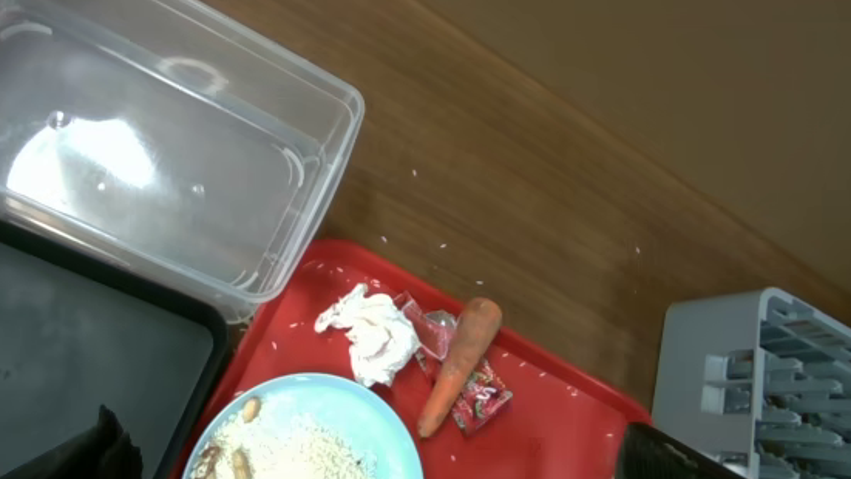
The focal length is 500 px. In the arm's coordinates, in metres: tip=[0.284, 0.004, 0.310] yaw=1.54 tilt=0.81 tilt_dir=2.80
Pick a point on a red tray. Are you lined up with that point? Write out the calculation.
Red tray: pixel (516, 478)
Spot straight below the gripper: (247, 432)
Gap right in the picture ≈ 0.238 m
Gap up in the picture ≈ -0.038 m
Picture right, in the arm's axes = (cos(yaw), sin(yaw)) = (cos(1.54), sin(1.54)) = (0.031, 1.000)
Picture up, in the arm's axes = (-sin(yaw), cos(yaw)) = (-1.000, 0.031)
Move = gap right * picture right + gap up * picture up = 0.238 * (0.031, 1.000) + (-0.038) * (-1.000, 0.031) = (0.045, 0.237) m
Target = tip + move = (0.284, 0.004) + (0.045, 0.237) = (0.329, 0.241) m
Length of the move = sqrt(0.045^2 + 0.237^2) = 0.241 m
Lined up (within 0.02 m)? 0.241 >= 0.02, so no
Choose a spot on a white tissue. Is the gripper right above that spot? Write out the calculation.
White tissue: pixel (382, 334)
Spot straight below the gripper: (247, 432)
Gap right in the picture ≈ 0.099 m
Gap up in the picture ≈ 0.078 m
Picture right, in the arm's axes = (cos(yaw), sin(yaw)) = (cos(1.54), sin(1.54)) = (0.031, 1.000)
Picture up, in the arm's axes = (-sin(yaw), cos(yaw)) = (-1.000, 0.031)
Move = gap right * picture right + gap up * picture up = 0.099 * (0.031, 1.000) + 0.078 * (-1.000, 0.031) = (-0.075, 0.101) m
Target = tip + move = (0.284, 0.004) + (-0.075, 0.101) = (0.209, 0.105) m
Length of the move = sqrt((-0.075)^2 + 0.101^2) = 0.126 m
Lined up (within 0.02 m)? 0.126 >= 0.02, so no
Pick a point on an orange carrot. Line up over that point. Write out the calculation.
Orange carrot: pixel (478, 325)
Spot straight below the gripper: (247, 432)
Gap right in the picture ≈ 0.181 m
Gap up in the picture ≈ 0.090 m
Picture right, in the arm's axes = (cos(yaw), sin(yaw)) = (cos(1.54), sin(1.54)) = (0.031, 1.000)
Picture up, in the arm's axes = (-sin(yaw), cos(yaw)) = (-1.000, 0.031)
Move = gap right * picture right + gap up * picture up = 0.181 * (0.031, 1.000) + 0.090 * (-1.000, 0.031) = (-0.084, 0.184) m
Target = tip + move = (0.284, 0.004) + (-0.084, 0.184) = (0.200, 0.188) m
Length of the move = sqrt((-0.084)^2 + 0.184^2) = 0.202 m
Lined up to begin with (within 0.02 m)? 0.202 >= 0.02, so no
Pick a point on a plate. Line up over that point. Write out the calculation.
Plate: pixel (348, 410)
Spot straight below the gripper: (247, 432)
Gap right in the picture ≈ 0.078 m
Gap up in the picture ≈ 0.018 m
Picture right, in the arm's axes = (cos(yaw), sin(yaw)) = (cos(1.54), sin(1.54)) = (0.031, 1.000)
Picture up, in the arm's axes = (-sin(yaw), cos(yaw)) = (-1.000, 0.031)
Move = gap right * picture right + gap up * picture up = 0.078 * (0.031, 1.000) + 0.018 * (-1.000, 0.031) = (-0.016, 0.079) m
Target = tip + move = (0.284, 0.004) + (-0.016, 0.079) = (0.268, 0.083) m
Length of the move = sqrt((-0.016)^2 + 0.079^2) = 0.081 m
Lined up to begin with (within 0.02 m)? 0.081 >= 0.02, so no
